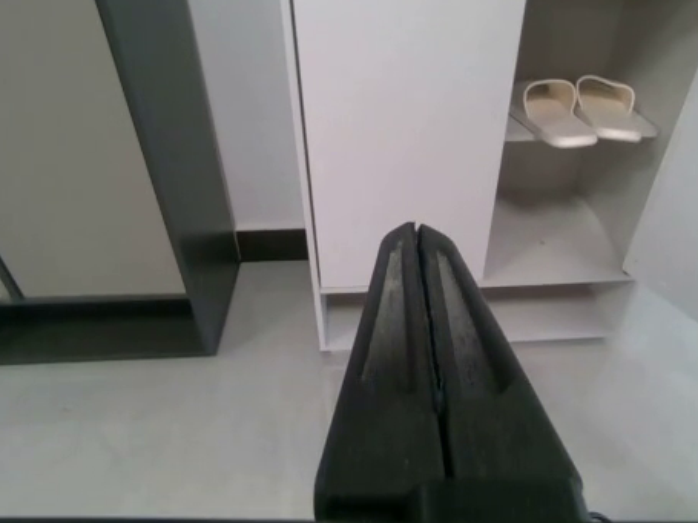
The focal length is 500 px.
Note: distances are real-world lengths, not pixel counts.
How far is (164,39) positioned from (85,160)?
7.37 inches

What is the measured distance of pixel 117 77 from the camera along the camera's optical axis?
1.843 ft

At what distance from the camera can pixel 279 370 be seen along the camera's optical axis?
0.82 meters

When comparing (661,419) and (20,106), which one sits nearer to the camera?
(20,106)

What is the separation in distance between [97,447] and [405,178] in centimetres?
57.0

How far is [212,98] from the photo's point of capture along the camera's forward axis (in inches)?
33.35

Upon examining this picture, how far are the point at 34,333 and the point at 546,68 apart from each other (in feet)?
3.06

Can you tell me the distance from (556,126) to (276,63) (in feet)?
1.44

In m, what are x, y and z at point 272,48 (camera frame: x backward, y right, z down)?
(-0.800, -0.119, -0.332)

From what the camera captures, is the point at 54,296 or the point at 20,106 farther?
the point at 54,296

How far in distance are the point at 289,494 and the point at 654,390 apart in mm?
567

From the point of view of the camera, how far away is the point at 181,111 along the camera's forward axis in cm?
72.6

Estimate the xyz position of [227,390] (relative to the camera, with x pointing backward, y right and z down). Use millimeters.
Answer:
(-796, -187, 199)

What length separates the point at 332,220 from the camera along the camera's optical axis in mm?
677

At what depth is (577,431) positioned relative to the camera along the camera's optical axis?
0.71 m

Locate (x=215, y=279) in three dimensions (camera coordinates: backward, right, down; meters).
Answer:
(-0.863, -0.222, 0.031)

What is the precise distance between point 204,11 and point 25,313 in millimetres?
581

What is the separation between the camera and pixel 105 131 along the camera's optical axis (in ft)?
1.97

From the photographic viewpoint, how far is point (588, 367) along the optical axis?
79.5 cm

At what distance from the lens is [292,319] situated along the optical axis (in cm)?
90.3

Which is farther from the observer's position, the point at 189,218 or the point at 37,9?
the point at 189,218
